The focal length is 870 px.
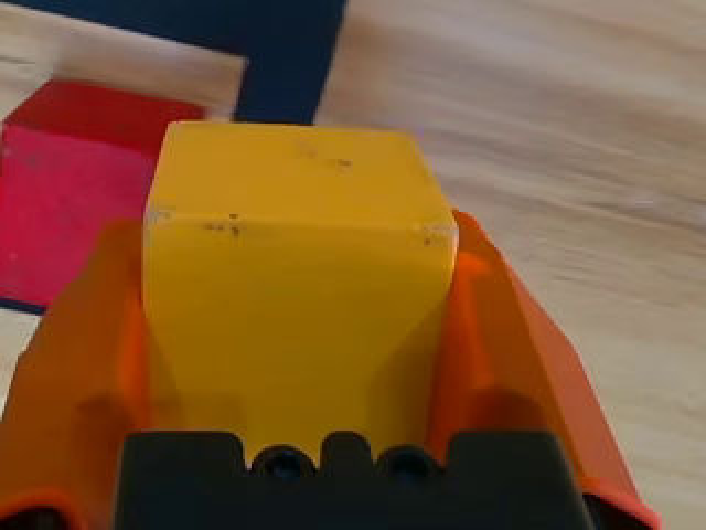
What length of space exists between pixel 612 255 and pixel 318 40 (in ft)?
0.312

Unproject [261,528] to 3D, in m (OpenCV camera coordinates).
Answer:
(-0.008, 0.022, 0.075)

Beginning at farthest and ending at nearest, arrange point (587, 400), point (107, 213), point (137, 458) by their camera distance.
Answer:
point (107, 213) → point (587, 400) → point (137, 458)

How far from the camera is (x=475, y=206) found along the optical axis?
0.225 m

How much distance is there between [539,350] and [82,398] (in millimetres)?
56

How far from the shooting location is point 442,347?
125 mm

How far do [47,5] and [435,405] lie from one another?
5.31 inches

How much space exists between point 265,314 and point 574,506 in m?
0.051

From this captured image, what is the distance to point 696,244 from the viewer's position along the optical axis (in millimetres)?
234

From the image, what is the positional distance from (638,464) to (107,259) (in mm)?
190

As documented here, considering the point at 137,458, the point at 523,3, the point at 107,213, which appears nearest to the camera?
the point at 137,458

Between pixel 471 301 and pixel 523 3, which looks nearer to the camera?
pixel 471 301

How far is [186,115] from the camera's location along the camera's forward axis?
20.1cm

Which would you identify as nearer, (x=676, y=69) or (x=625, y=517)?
(x=625, y=517)

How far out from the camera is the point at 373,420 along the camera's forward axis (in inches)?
5.08

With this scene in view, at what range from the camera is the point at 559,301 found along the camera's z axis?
0.239 metres

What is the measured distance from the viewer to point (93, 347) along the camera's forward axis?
0.354 ft

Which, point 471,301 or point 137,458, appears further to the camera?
point 471,301

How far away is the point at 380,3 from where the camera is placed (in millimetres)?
201

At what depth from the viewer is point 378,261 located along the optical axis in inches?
4.61

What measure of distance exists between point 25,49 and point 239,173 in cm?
10.5

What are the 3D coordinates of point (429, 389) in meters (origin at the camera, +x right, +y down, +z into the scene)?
(0.011, 0.018, 0.128)

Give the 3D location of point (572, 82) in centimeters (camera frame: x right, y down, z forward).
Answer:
(5.2, -4.4, 21.3)
